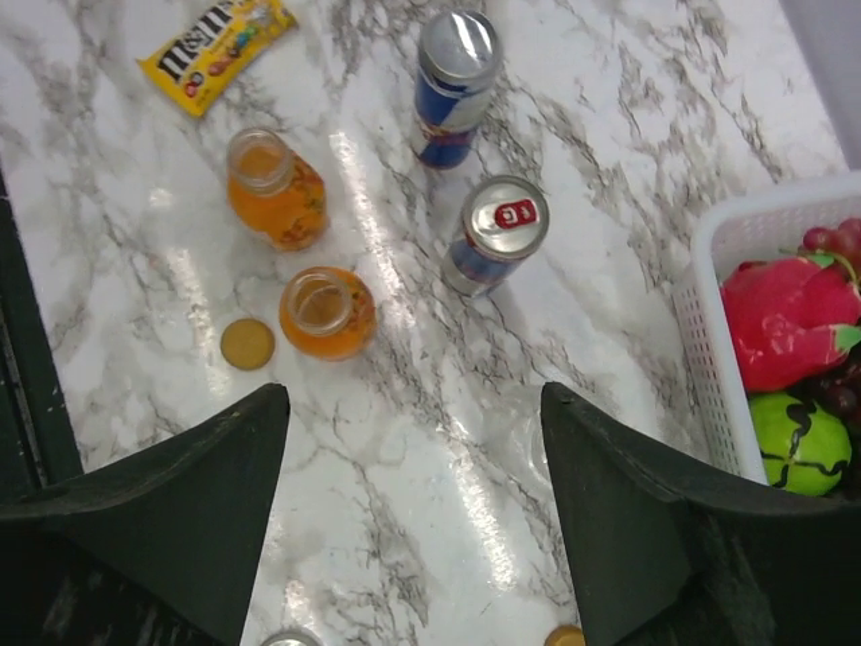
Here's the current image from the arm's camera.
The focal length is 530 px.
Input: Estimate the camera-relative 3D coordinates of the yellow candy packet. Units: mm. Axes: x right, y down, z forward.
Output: [-194, -213, 424]
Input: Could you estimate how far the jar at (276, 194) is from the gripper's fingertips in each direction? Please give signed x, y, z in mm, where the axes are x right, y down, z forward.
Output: [-96, -104, 191]
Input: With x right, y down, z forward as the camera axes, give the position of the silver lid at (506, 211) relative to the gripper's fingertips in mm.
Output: [48, -86, 161]
